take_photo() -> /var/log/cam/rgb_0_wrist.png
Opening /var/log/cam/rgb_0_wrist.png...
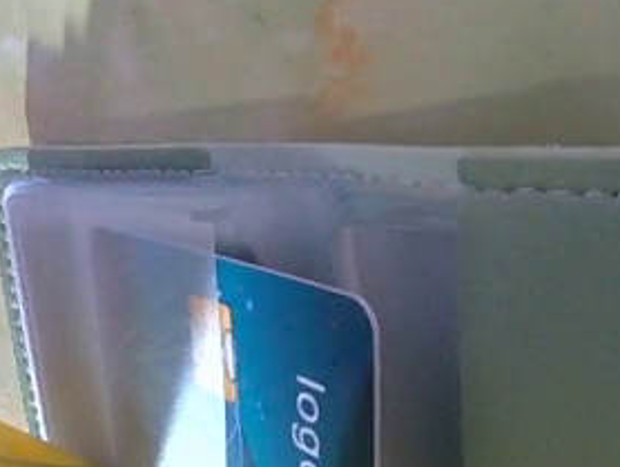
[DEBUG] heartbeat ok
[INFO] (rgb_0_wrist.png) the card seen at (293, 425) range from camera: 8.5 cm
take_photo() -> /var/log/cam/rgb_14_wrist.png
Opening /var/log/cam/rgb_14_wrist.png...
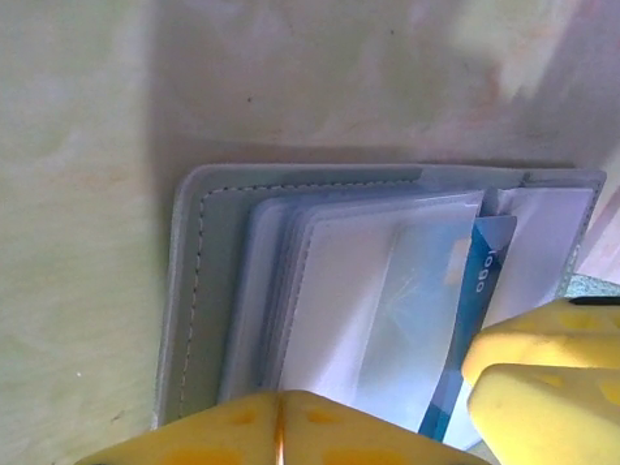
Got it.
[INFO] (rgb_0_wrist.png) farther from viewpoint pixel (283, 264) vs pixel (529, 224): pixel (283, 264)
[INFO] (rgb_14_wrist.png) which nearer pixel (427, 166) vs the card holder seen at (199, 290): the card holder seen at (199, 290)
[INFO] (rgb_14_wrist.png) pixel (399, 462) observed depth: 6.8 cm
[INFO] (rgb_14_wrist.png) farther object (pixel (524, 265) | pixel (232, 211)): pixel (524, 265)
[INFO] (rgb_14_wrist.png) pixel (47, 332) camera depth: 7.0 cm
